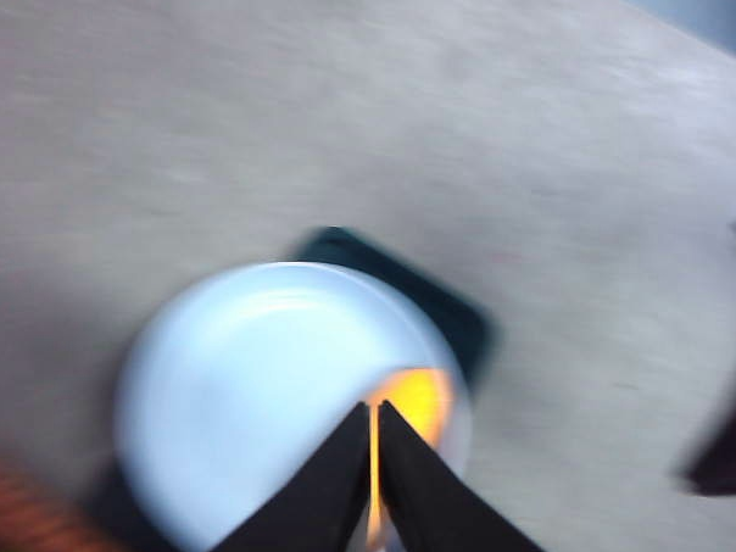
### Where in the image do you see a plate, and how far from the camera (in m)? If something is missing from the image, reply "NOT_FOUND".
column 257, row 380, 0.375 m

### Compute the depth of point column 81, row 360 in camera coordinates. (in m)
0.365

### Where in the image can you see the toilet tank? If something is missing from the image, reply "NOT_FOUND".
NOT_FOUND

